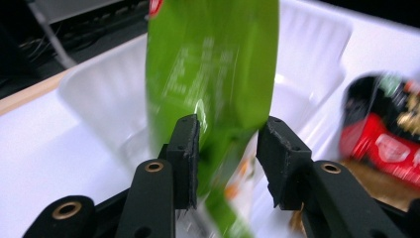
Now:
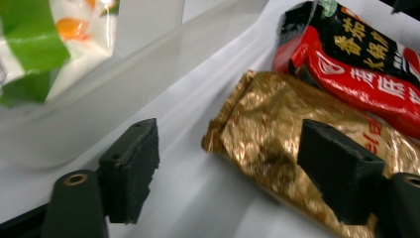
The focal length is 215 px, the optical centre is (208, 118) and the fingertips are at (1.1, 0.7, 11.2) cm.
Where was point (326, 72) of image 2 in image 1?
[387, 160]
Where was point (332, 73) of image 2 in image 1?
[392, 161]
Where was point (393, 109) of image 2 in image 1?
out of view
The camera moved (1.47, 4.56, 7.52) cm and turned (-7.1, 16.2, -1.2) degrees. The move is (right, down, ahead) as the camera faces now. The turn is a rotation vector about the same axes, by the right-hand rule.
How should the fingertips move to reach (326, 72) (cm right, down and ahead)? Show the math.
In image 1: (387, 160)
Lens distortion: small
Without the rotation = (387, 160) rotated by (7.1, -16.2, 1.2) degrees = (300, 131)
Parallax in y = 131 − 72 = 59 px
Pixels from centre = 131 − 118 = 13 px
Depth = (focal length × move down − pixels from centre × move ahead) / parallax = (215 × 4.56 − 13 × 7.52) / 59 = (980.4 − 97.76) / 59 = 882.64 / 59 = 15.0 cm
Right of the camera = (x − centre x) × depth / focal length = (326 − 208) × 15.0 / 215 = 8.2 cm
Down from the camera = (y − centre y) × depth / focal length = (72 − 118) × 15.0 / 215 = -3.2 cm
From the fingertips = (right, down, depth) − fingertips = (8.2, -3.2, 15.0) − (1.1, 0.7, 11.2) = (7.1, -3.9, 3.8) cm
Would closing now pinch that exact spot? no
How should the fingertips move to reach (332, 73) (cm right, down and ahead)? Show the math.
In image 1: (392, 161)
Lens distortion: small
Without the rotation = (392, 161) rotated by (7.1, -16.2, 1.2) degrees = (303, 131)
Parallax in y = 131 − 73 = 58 px
Pixels from centre = 131 − 118 = 13 px
Depth = (focal length × move down − pixels from centre × move ahead) / parallax = (215 × 4.56 − 13 × 7.52) / 58 = (980.4 − 97.76) / 58 = 882.64 / 58 = 15.2 cm
Right of the camera = (x − centre x) × depth / focal length = (332 − 208) × 15.2 / 215 = 8.8 cm
Down from the camera = (y − centre y) × depth / focal length = (73 − 118) × 15.2 / 215 = -3.2 cm
From the fingertips = (right, down, depth) − fingertips = (8.8, -3.2, 15.2) − (1.1, 0.7, 11.2) = (7.7, -3.9, 4.0) cm
Would closing now pinch that exact spot? no
